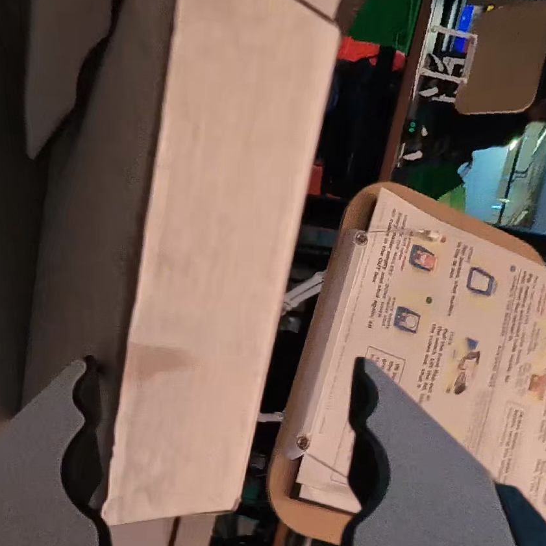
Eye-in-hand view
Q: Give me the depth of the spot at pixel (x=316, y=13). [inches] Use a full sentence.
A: The camera is separated from the spot at pixel (x=316, y=13) by 7 in.
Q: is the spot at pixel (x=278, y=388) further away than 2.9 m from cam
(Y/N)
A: N
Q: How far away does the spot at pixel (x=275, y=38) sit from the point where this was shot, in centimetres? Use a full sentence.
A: In this image, the depth of the spot at pixel (x=275, y=38) is roughly 16 cm.
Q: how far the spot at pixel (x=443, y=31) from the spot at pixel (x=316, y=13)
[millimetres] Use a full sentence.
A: A straight line from the spot at pixel (x=443, y=31) to the spot at pixel (x=316, y=13) would be 2036 mm long.
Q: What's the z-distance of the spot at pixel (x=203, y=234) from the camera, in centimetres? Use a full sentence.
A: From the viewpoint of this photo, the spot at pixel (x=203, y=234) is 15 cm away.
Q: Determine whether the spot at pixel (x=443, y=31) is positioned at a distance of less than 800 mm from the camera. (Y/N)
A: N
